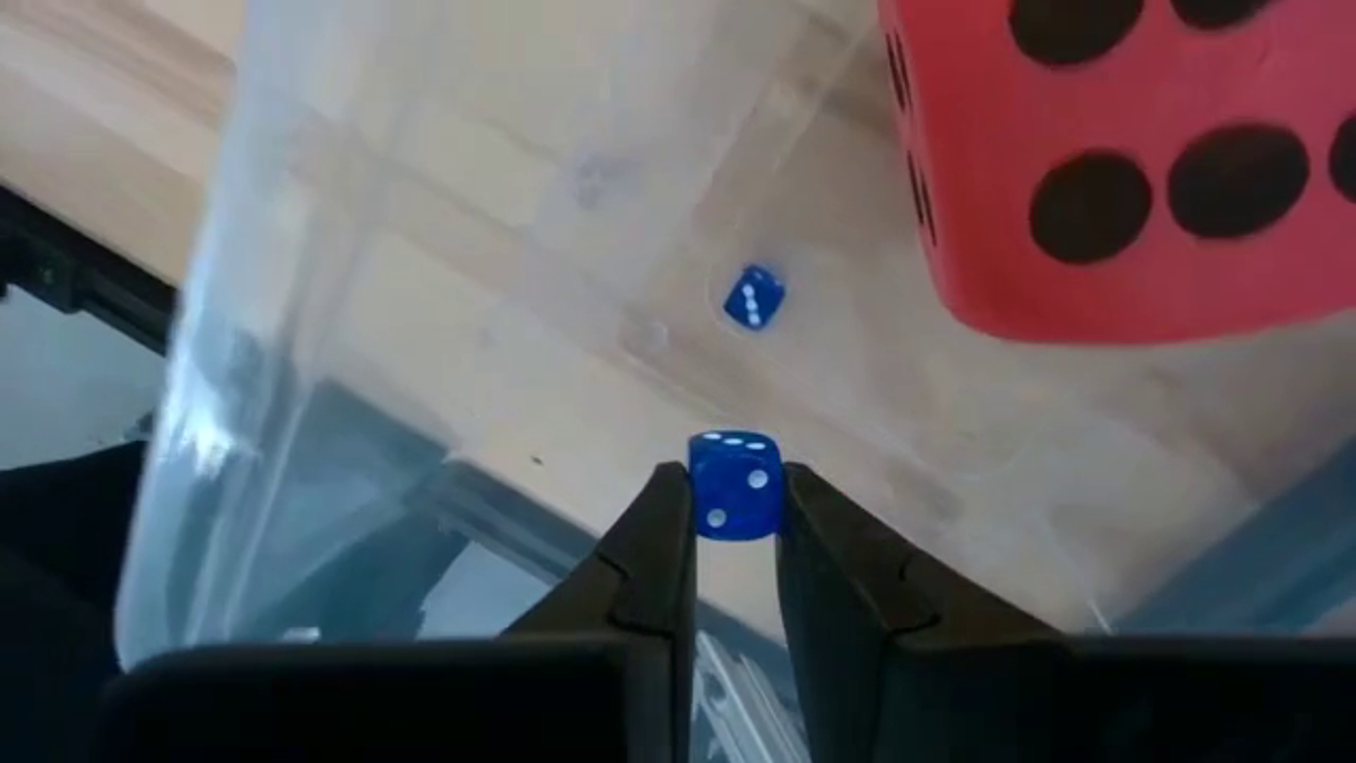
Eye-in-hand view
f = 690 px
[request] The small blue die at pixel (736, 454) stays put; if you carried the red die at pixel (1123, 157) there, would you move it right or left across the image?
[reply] Left.
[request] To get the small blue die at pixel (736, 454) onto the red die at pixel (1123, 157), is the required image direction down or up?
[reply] Up.
